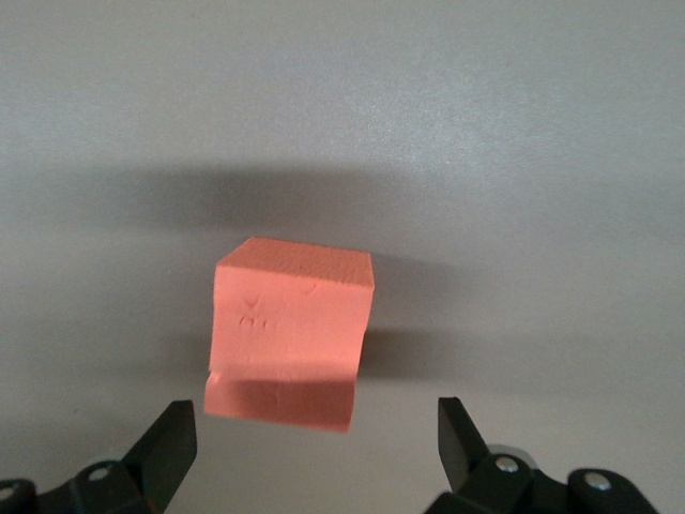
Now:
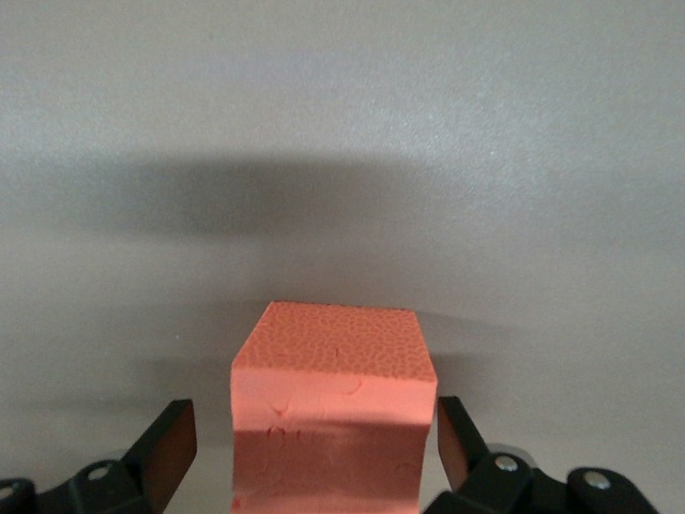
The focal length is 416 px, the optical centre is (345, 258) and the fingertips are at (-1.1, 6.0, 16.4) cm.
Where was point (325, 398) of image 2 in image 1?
[287, 296]
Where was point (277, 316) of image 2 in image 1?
[256, 244]
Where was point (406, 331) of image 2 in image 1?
[360, 262]
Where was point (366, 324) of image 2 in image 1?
[328, 255]
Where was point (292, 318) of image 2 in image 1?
[268, 247]
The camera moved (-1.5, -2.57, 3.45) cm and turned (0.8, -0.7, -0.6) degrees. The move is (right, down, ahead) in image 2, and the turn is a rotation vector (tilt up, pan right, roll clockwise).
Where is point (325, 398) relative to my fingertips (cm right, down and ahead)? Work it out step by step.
Match in image 1: (287, 296)
Lens distortion: small
With the camera's turn undone = (287, 296) rotated by (-0.8, 0.7, 0.6) degrees = (292, 301)
Parallax in y = 301 - 398 = -97 px
Pixels from centre = 301 - 258 = 43 px
Depth = (focal length * move down - pixels from centre * move ahead) / parallax = (416 * (-2.57) - 43 * 3.45) / (-97) = (-1069.12 - 148.35) / (-97) = -1217.47 / (-97) = 12.6 cm
Right of the camera = (x - centre x) * depth / focal length = (325 - 345) * 12.6 / 416 = -0.6 cm
Down from the camera = (y - centre y) * depth / focal length = (398 - 258) * 12.6 / 416 = 4.2 cm
From the fingertips = (right, down, depth) - fingertips = (-0.6, 4.2, 12.6) - (-1.1, 6.0, 16.4) = (0.5, -1.8, -3.8) cm
Between the fingers? no
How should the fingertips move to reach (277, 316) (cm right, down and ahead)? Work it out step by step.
Match in image 1: (256, 244)
Lens distortion: small
With the camera's turn undone = (256, 244) rotated by (-0.8, 0.7, 0.6) degrees = (261, 249)
Parallax in y = 249 - 316 = -67 px
Pixels from centre = 249 - 258 = -9 px
Depth = (focal length * move down - pixels from centre * move ahead) / parallax = (416 * (-2.57) - (-9) * 3.45) / (-67) = (-1069.12 - (-31.05)) / (-67) = -1038.07 / (-67) = 15.5 cm
Right of the camera = (x - centre x) * depth / focal length = (277 - 345) * 15.5 / 416 = -2.5 cm
Down from the camera = (y - centre y) * depth / focal length = (316 - 258) * 15.5 / 416 = 2.2 cm
From the fingertips = (right, down, depth) - fingertips = (-2.5, 2.2, 15.5) - (-1.1, 6.0, 16.4) = (-1.4, -3.8, -0.9) cm
Between the fingers? no
